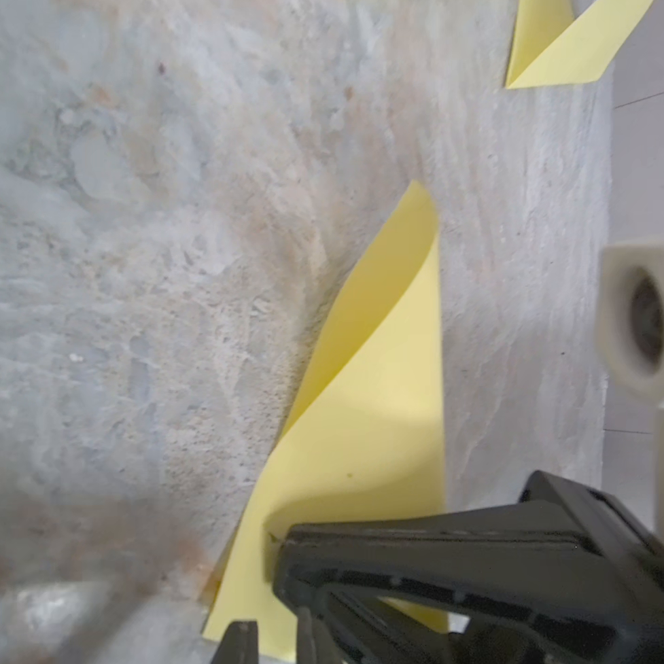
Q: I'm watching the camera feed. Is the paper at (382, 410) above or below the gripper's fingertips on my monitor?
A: Above
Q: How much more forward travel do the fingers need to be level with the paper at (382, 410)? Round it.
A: Approx. 6 centimetres
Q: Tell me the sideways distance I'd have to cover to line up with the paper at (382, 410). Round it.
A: Right by 3 centimetres
